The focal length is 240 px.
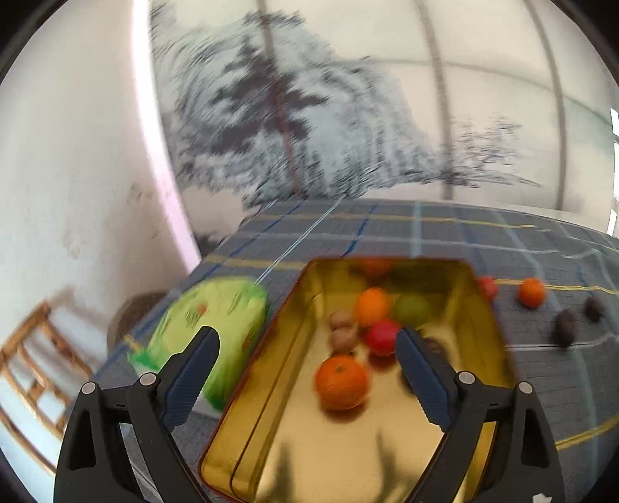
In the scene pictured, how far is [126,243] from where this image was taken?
691mm

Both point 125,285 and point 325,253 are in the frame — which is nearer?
point 325,253

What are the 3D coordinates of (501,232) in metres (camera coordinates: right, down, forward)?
(0.373, -0.058, 0.345)

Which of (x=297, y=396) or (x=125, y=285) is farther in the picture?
(x=125, y=285)

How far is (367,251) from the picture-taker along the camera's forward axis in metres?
0.358

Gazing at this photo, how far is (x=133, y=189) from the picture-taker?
2.293ft

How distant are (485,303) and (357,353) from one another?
12.2cm

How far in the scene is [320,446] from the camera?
129mm

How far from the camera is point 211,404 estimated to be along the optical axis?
140 millimetres

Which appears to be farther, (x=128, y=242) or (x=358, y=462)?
(x=128, y=242)

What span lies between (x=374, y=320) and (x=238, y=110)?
0.746 m

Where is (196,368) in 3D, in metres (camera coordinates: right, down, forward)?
(-0.045, 0.042, 0.081)

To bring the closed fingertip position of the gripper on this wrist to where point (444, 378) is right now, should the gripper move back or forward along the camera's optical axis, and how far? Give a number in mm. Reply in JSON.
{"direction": "back", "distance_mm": 63}

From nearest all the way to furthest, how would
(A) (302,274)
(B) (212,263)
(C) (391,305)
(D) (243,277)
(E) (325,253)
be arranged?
(C) (391,305) → (A) (302,274) → (D) (243,277) → (E) (325,253) → (B) (212,263)

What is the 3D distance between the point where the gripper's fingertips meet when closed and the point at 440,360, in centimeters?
7.5

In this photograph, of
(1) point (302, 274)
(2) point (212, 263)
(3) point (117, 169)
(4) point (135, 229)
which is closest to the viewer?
(1) point (302, 274)

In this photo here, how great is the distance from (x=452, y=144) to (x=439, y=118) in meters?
0.090

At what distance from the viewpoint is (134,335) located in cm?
25.1

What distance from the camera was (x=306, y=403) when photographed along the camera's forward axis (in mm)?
163

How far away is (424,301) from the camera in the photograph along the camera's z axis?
7.84 inches

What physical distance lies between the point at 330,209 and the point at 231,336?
17.91 inches

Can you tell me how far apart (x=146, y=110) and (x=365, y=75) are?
2.732 feet

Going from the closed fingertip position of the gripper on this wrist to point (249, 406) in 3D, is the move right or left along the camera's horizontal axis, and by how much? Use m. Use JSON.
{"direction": "left", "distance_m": 0.040}

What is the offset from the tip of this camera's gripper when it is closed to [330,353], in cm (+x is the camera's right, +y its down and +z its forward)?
(2.1, 4.7, 7.5)

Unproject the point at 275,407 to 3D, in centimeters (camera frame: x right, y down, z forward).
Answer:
(-2.6, 11.2, 16.1)

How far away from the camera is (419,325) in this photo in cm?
19.4

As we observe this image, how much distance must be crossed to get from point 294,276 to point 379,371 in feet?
0.611
